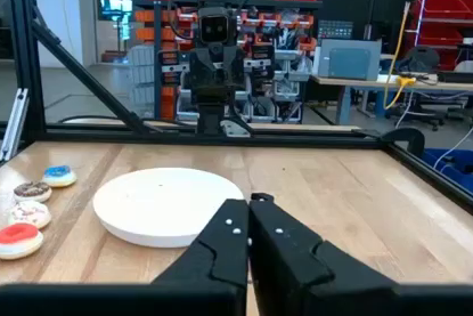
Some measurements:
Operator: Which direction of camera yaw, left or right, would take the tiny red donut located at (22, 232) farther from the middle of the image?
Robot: Right
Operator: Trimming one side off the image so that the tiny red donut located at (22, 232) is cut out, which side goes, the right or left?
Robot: Left
